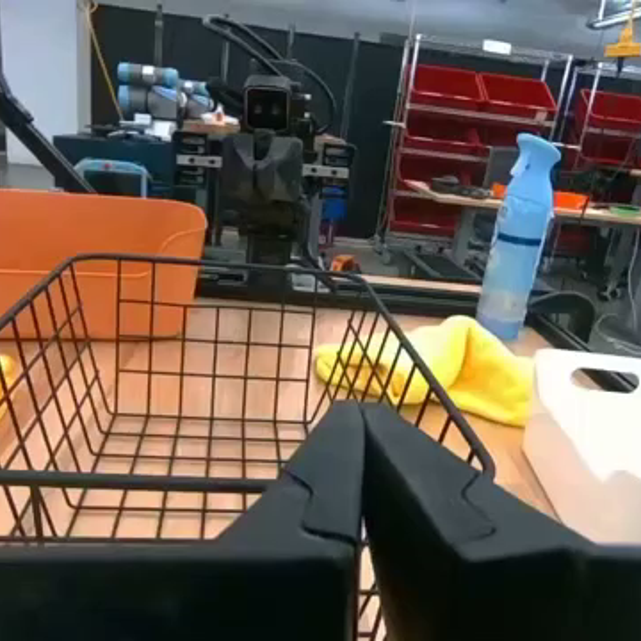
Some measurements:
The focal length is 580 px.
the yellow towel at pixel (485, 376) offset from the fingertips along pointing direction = 37.7 cm
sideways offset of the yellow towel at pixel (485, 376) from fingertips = 14.9 cm right
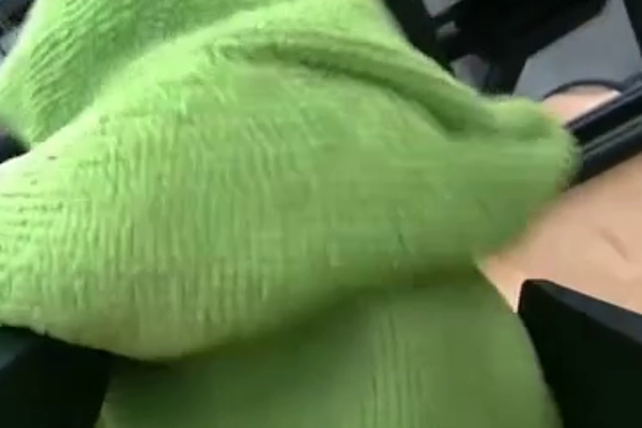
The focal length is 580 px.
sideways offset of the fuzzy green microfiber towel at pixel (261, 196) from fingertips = 1.2 cm left
